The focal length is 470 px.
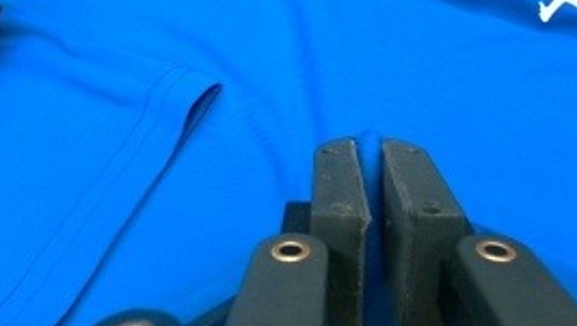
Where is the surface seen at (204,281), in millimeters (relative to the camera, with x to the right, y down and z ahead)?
(-24, 35, 141)

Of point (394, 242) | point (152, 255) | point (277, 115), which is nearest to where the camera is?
point (394, 242)

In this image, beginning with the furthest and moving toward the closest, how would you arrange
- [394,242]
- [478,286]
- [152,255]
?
[152,255], [394,242], [478,286]

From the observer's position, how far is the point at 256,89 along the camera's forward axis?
0.176 meters

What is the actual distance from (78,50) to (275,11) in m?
0.079

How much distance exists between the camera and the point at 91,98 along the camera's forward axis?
178 mm

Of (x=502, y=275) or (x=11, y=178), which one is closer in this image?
(x=502, y=275)

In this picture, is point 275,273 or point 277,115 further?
point 277,115

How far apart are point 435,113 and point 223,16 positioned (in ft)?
0.318

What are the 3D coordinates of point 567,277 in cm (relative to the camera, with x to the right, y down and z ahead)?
(7.8, 3.2, 12.7)

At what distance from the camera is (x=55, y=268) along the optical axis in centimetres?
14.7

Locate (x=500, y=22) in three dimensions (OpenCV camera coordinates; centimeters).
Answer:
(8.5, -5.6, 18.0)

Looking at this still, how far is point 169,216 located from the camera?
154mm

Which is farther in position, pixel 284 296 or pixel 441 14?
pixel 441 14

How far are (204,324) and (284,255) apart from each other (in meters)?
0.015

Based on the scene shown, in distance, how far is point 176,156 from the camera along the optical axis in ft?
0.540

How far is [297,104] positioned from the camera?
0.562 feet

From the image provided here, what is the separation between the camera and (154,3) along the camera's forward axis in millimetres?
206

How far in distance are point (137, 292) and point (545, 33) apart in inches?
6.82

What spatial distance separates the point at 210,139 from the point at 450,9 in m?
0.110

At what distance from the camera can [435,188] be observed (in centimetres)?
8.4

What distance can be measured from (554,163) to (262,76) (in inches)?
4.23

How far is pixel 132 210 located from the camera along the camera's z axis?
15.4 centimetres
